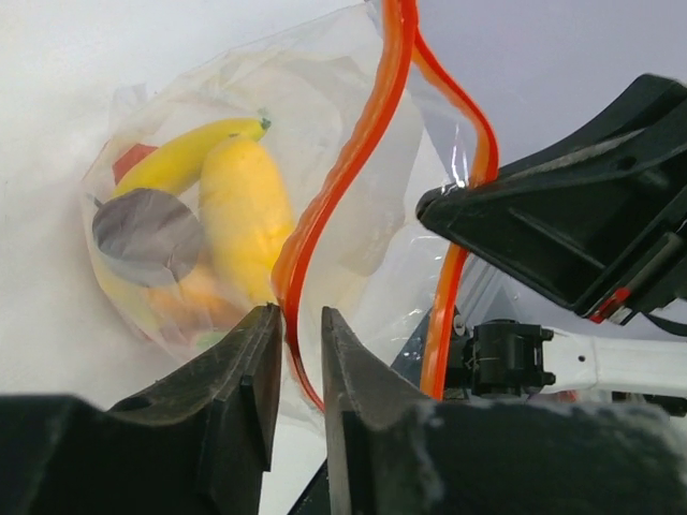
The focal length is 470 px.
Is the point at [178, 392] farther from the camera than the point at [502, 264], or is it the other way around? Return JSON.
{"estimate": "point at [502, 264]"}
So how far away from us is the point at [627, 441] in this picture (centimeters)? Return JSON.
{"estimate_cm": 3.3}
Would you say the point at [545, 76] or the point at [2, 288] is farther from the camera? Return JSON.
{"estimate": "point at [545, 76]"}
